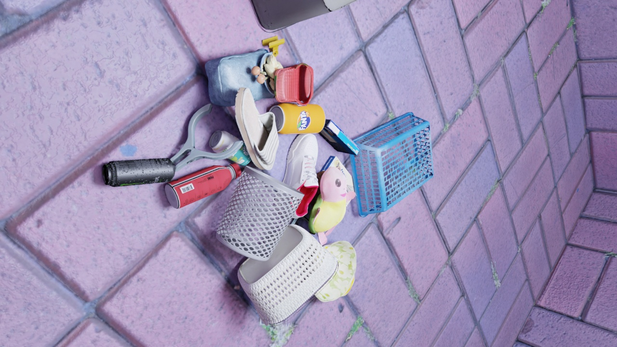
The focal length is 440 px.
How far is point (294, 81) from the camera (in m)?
1.067
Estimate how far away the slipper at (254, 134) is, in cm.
103.0
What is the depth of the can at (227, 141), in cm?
105.1
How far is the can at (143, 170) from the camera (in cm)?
91.5
